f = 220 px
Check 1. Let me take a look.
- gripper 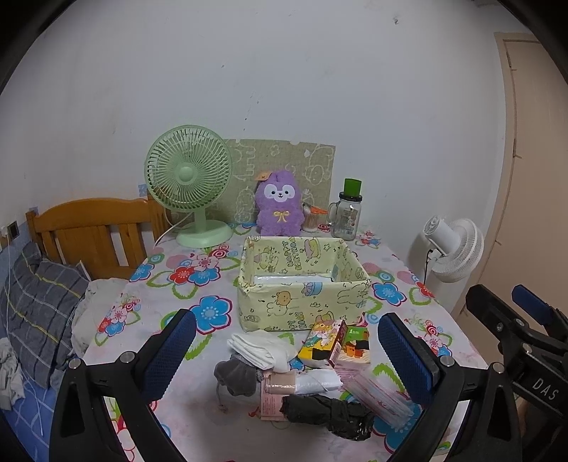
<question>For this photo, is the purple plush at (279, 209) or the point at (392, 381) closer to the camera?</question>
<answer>The point at (392, 381).</answer>
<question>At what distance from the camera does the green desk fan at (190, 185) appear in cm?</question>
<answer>45.0 centimetres.</answer>
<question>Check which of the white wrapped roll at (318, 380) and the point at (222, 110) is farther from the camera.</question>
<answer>The point at (222, 110).</answer>
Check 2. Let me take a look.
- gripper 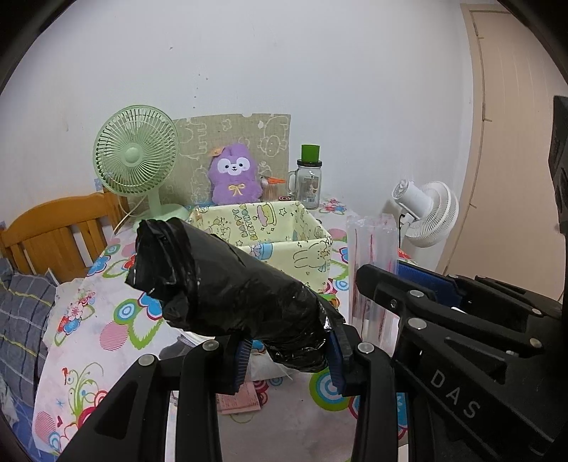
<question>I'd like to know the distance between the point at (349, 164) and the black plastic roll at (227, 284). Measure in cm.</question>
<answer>80.5 centimetres.</answer>
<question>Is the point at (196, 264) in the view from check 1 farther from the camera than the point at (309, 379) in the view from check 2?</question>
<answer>Yep.</answer>
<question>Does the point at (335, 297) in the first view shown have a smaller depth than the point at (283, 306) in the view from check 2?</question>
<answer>Nope.</answer>
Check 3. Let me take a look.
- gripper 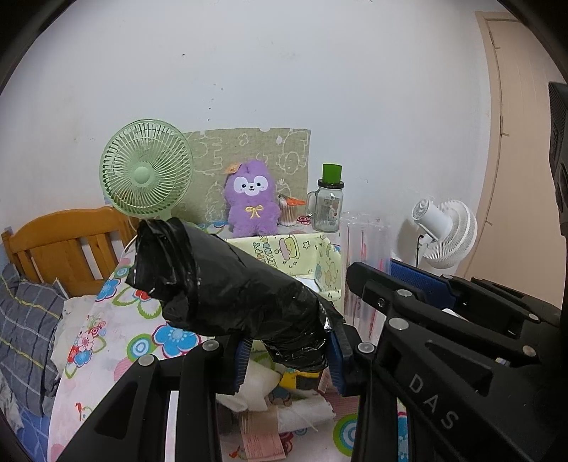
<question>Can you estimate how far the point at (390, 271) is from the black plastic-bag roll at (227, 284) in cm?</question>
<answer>10.7 centimetres.</answer>
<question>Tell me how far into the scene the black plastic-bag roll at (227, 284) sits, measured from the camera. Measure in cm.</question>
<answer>6.2 centimetres.</answer>
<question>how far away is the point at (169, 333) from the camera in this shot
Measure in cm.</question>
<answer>28.7 centimetres.</answer>
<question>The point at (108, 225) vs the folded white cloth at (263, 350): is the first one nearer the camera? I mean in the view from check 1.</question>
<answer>Nope.</answer>
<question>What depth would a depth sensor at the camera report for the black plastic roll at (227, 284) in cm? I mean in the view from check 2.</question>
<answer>5.8 centimetres.</answer>
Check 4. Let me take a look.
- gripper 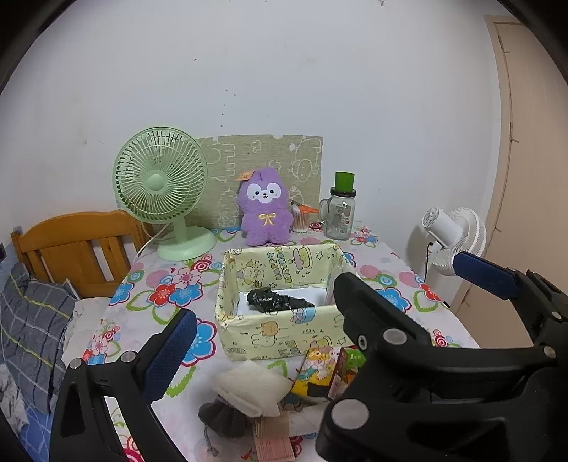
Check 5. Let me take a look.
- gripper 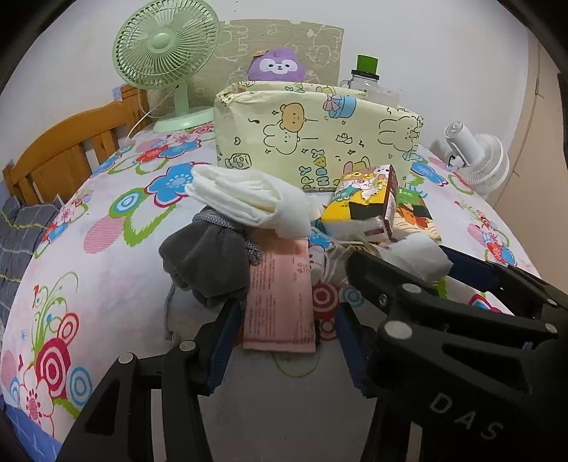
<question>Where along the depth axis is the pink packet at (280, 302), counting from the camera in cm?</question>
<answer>12.0 centimetres.</answer>
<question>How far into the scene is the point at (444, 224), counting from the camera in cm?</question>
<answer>19.8 centimetres.</answer>
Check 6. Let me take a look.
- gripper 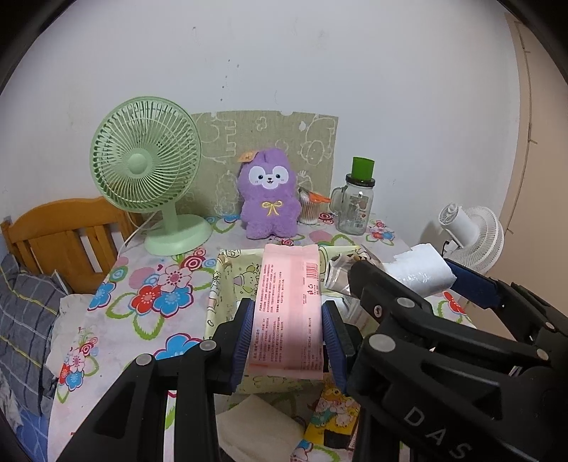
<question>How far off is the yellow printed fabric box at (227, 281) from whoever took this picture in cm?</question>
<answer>27.2 centimetres.</answer>
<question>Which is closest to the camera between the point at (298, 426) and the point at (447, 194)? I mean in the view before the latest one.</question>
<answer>The point at (298, 426).</answer>
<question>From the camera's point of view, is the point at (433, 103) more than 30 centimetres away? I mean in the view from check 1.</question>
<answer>Yep.</answer>
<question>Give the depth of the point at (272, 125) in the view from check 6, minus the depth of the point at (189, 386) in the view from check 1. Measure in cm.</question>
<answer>25.9 centimetres.</answer>
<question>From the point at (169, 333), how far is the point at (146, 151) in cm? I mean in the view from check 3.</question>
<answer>33.6 centimetres.</answer>
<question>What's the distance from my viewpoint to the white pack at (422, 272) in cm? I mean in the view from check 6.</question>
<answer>11.9 centimetres.</answer>
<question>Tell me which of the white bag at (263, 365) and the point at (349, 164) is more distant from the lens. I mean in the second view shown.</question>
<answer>The point at (349, 164).</answer>
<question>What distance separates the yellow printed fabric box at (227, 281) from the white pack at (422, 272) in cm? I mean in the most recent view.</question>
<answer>22.4 centimetres.</answer>
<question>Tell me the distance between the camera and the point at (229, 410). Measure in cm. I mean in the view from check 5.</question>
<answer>8.5 centimetres.</answer>
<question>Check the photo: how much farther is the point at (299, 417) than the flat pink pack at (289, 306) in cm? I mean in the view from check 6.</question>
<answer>6.9 centimetres.</answer>
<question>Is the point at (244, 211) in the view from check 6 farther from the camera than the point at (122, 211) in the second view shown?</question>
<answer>Nope.</answer>
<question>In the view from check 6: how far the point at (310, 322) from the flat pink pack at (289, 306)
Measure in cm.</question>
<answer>1.5 centimetres.</answer>
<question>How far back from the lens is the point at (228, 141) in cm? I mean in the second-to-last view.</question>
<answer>15.8 centimetres.</answer>
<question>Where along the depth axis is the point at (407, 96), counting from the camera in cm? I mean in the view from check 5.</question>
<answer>52.2 centimetres.</answer>
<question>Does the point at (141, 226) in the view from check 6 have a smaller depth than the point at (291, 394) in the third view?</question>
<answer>Nope.</answer>
